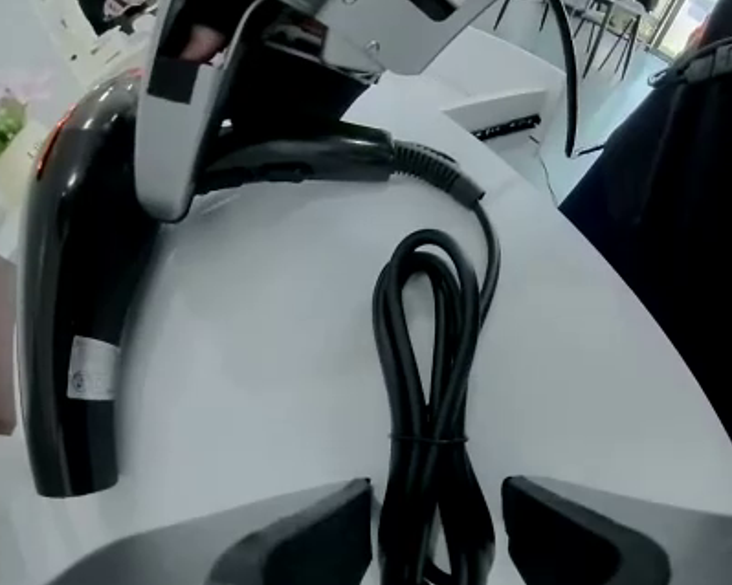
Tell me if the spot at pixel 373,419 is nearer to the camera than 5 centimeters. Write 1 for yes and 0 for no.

0

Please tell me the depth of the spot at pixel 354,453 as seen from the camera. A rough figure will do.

10 centimeters.

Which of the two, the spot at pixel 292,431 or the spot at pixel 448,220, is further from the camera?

The spot at pixel 448,220.

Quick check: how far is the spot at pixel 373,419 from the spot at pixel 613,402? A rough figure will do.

12 centimeters.

